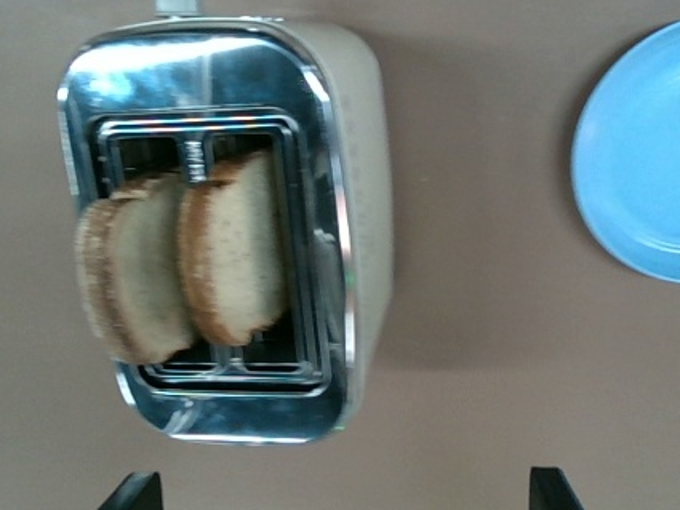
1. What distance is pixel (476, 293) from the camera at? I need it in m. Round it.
Around 0.52 m.
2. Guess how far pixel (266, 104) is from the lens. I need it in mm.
Around 310 mm.
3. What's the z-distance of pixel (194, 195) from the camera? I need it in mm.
Roughly 309 mm.
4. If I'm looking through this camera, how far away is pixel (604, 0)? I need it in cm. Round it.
42 cm from the camera.
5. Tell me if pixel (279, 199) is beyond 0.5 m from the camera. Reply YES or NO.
NO.
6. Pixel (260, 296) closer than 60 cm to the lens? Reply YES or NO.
YES.
